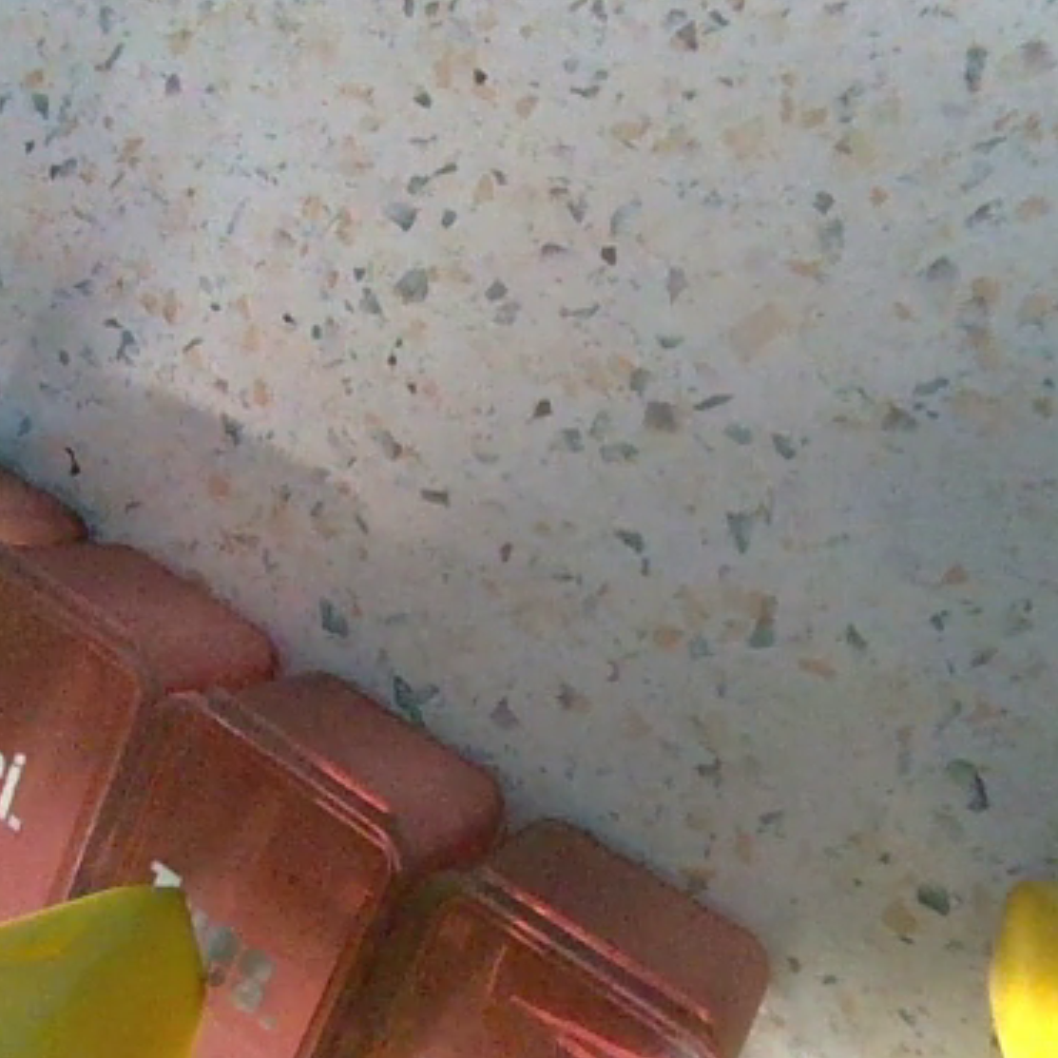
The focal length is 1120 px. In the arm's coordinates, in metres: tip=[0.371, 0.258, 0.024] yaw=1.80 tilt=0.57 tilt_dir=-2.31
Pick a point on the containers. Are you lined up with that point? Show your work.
Containers: at (92, 745)
Spot straight below the gripper: (593, 942)
Offset right in the picture ~ -0.045 m
Offset up in the picture ~ 0.016 m
Picture right, in the arm's axes = (cos(yaw), sin(yaw)) = (cos(1.80), sin(1.80)) = (-0.227, 0.974)
Picture up, in the arm's axes = (-sin(yaw), cos(yaw)) = (-0.974, -0.227)
Move = offset right * picture right + offset up * picture up = -0.045 * (-0.227, 0.974) + 0.016 * (-0.974, -0.227) = (-0.005, -0.047) m
New position = tip + move = (0.371, 0.258) + (-0.005, -0.047) = (0.366, 0.211) m
Distance to move = sqrt((-0.005)**2 + (-0.047)**2) = 0.047 m
Lined up (within 0.02 m)? 0.047 >= 0.02, so no
